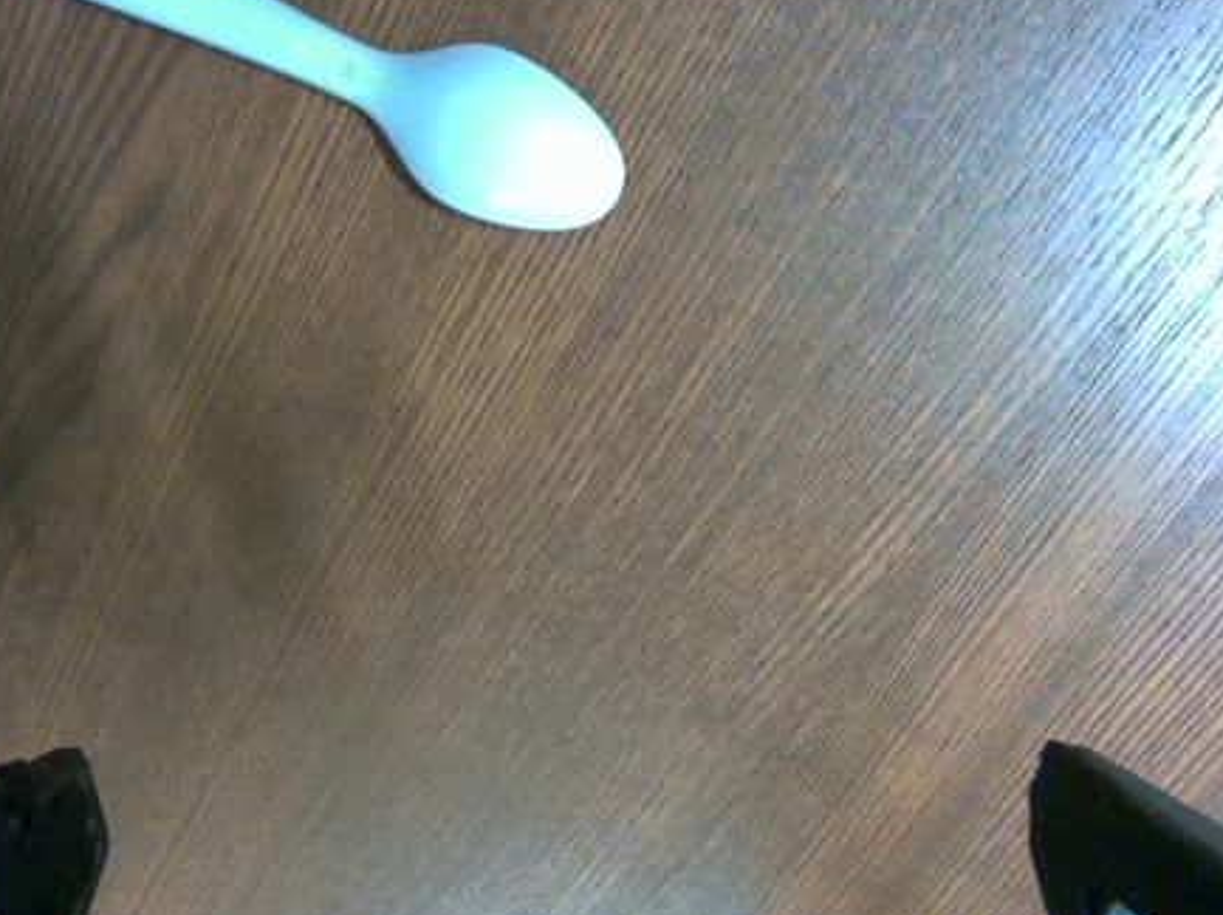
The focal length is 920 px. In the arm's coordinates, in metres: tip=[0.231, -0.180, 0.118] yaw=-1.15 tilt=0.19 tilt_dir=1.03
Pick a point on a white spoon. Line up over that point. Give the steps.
White spoon: at (504, 142)
Spot straight below the gripper: (605, 470)
Error right in the image ~ -0.021 m
Error up in the image ~ 0.073 m
Image right, in the arm's axes = (cos(yaw), sin(yaw)) = (cos(-1.15), sin(-1.15)) = (0.408, -0.913)
Image up, in the arm's axes = (-sin(yaw), cos(yaw)) = (0.913, 0.408)
Move = error right * image right + error up * image up = -0.021 * (0.408, -0.913) + 0.073 * (0.913, 0.408) = (0.058, 0.049) m
New position = tip + move = (0.231, -0.180) + (0.058, 0.049) = (0.289, -0.131) m
Length of the move = sqrt(0.058**2 + 0.049**2) = 0.076 m
Lined up before the move (within 0.02 m)? 0.076 >= 0.02, so no
